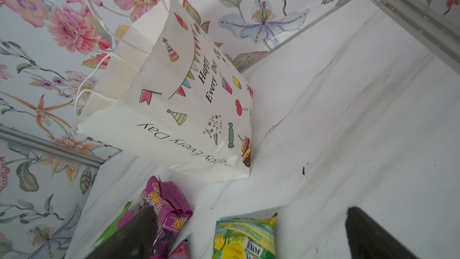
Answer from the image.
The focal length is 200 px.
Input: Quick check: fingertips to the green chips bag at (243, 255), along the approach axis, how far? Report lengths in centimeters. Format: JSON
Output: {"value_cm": 10.3}
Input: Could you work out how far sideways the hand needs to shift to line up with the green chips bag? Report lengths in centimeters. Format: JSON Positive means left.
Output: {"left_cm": 1.1}
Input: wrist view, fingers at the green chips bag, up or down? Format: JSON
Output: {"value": "down"}
